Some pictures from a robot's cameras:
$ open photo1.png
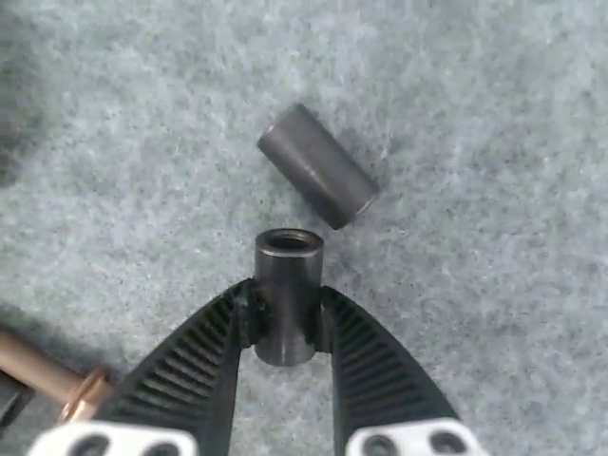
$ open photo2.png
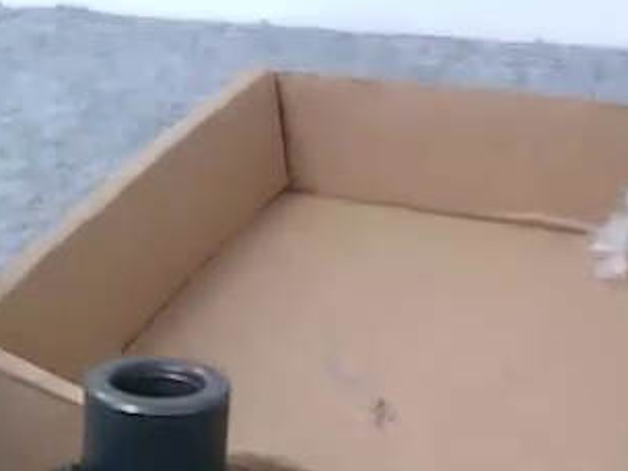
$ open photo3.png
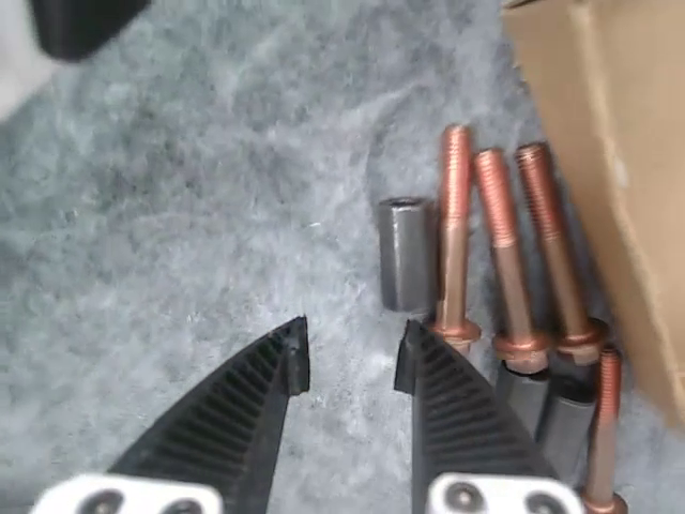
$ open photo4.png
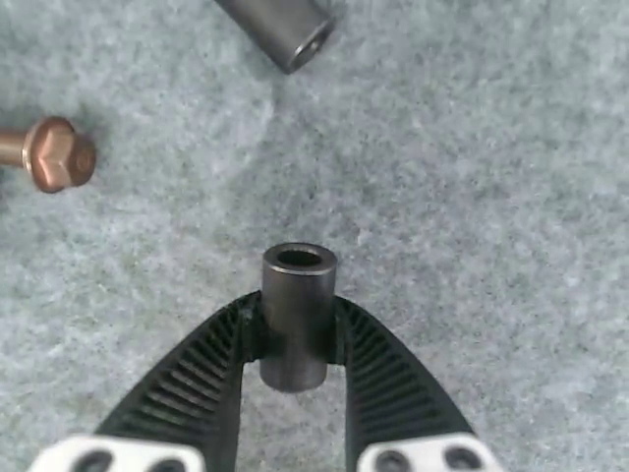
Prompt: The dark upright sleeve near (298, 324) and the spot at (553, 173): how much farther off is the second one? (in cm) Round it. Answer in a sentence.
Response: The extra depth of the spot at (553, 173) over the dark upright sleeve near (298, 324) is 2 centimetres.

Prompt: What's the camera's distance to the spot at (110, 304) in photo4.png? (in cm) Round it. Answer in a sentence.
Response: The camera is separated from the spot at (110, 304) in photo4.png by 14 centimetres.

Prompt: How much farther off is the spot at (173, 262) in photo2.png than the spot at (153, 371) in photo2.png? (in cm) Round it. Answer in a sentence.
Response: The spot at (173, 262) in photo2.png is farther from the camera than the spot at (153, 371) in photo2.png by 13 centimetres.

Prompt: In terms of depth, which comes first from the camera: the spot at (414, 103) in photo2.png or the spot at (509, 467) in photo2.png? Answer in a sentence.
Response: Between the spot at (414, 103) in photo2.png and the spot at (509, 467) in photo2.png, the one more in the foreground is the spot at (509, 467) in photo2.png.

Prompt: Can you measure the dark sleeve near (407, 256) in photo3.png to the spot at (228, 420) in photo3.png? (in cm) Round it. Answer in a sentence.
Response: The segment joining the dark sleeve near (407, 256) in photo3.png and the spot at (228, 420) in photo3.png has a length of 8 centimetres.

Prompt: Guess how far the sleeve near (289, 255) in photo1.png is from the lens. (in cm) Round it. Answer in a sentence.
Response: Seen from the camera, the sleeve near (289, 255) in photo1.png lies at a depth of 11 centimetres.

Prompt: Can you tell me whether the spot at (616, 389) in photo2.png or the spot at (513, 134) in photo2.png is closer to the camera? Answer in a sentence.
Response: Of the spot at (616, 389) in photo2.png and the spot at (513, 134) in photo2.png, nearest the camera position is the spot at (616, 389) in photo2.png.

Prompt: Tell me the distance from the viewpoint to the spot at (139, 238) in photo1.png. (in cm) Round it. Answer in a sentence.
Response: The spot at (139, 238) in photo1.png appears at a camera distance of 14 centimetres.

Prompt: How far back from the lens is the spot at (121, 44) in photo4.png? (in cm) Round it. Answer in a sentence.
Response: Measured from the camera, the spot at (121, 44) in photo4.png is 12 centimetres away.

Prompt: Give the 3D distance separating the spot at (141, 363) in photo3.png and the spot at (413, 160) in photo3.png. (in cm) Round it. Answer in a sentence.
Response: The straight-line distance between the spot at (141, 363) in photo3.png and the spot at (413, 160) in photo3.png is 12 centimetres.

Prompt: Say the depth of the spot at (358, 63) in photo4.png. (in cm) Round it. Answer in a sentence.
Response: The distance from the camera to the spot at (358, 63) in photo4.png is 13 centimetres.

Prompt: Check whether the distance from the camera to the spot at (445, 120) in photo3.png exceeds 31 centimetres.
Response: No.

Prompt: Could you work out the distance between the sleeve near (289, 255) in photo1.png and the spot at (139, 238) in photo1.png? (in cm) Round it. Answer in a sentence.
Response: The 3D distance between the sleeve near (289, 255) in photo1.png and the spot at (139, 238) in photo1.png comes to 6 centimetres.

